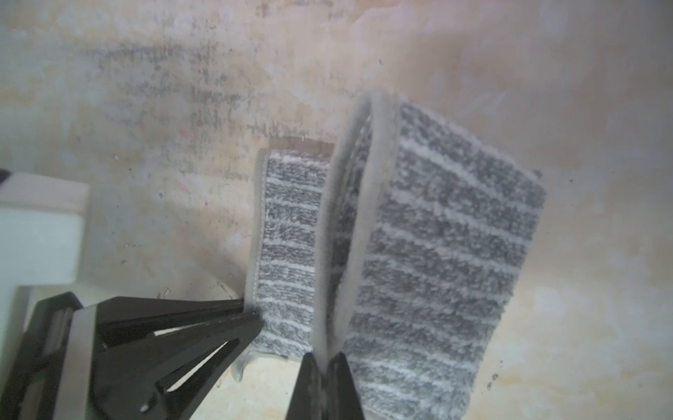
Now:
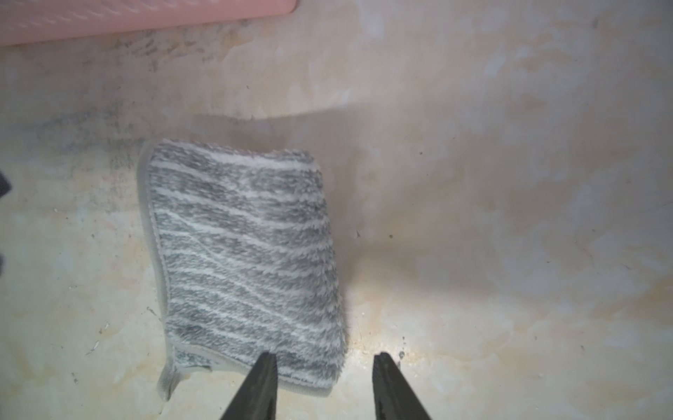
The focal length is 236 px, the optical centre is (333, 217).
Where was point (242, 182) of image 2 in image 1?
moved
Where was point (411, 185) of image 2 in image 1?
[550, 213]
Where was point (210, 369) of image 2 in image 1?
[287, 358]
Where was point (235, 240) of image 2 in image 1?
moved
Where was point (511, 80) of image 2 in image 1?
out of view
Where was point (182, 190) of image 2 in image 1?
moved
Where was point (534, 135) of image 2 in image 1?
out of view
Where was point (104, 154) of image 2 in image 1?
[184, 104]
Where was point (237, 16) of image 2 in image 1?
out of view
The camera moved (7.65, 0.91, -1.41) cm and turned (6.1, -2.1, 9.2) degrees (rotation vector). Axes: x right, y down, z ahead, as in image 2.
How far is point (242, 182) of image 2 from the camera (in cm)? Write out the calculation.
Same point in image 1: it moved, so can't triangulate
Depth by eye ≈ 11.6 cm
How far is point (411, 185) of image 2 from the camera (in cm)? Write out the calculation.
Same point in image 1: (550, 213)
Lens distortion: small
Corrected for the turn = (550, 213) rotated by (-6.1, 2.1, -9.2) degrees = (564, 202)
Parallax in x = 564 − 411 = 153 px
Pixels from centre = 564 − 333 = 231 px
Depth = (focal length × move right − pixels from centre × move ahead) ÷ parallax = (236 × 7.65 − 231 × (-1.41)) ÷ 153 = (1805.4 − (-325.71)) ÷ 153 = 2131.11 ÷ 153 = 13.9 cm
